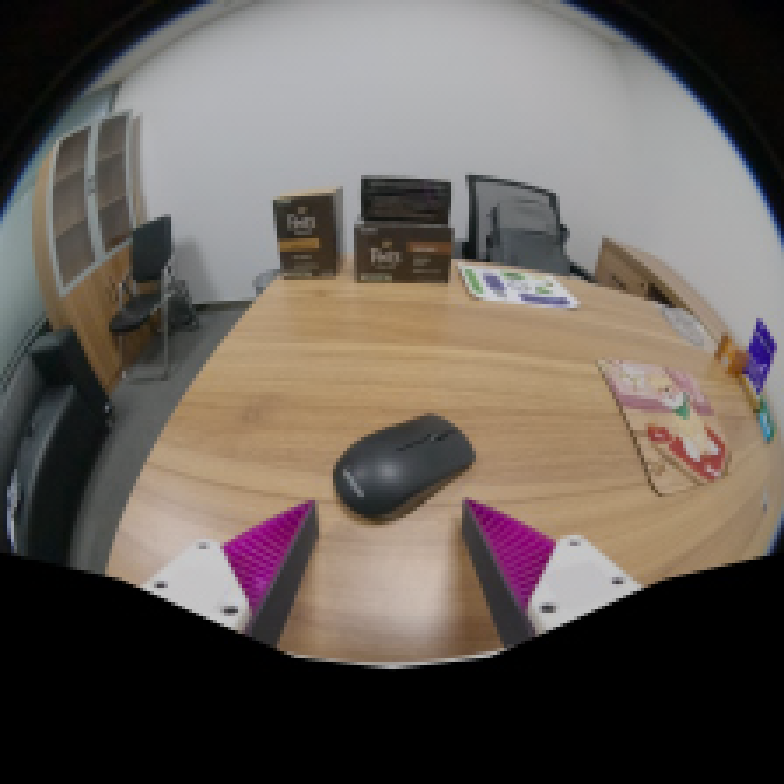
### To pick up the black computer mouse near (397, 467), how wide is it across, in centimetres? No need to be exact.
6 cm

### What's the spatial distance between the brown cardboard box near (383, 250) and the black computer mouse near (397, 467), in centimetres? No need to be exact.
34 cm

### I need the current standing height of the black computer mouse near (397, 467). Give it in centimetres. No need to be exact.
3 cm

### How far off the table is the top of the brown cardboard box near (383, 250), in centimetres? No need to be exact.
9 cm

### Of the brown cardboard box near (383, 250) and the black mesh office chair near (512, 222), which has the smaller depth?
the brown cardboard box

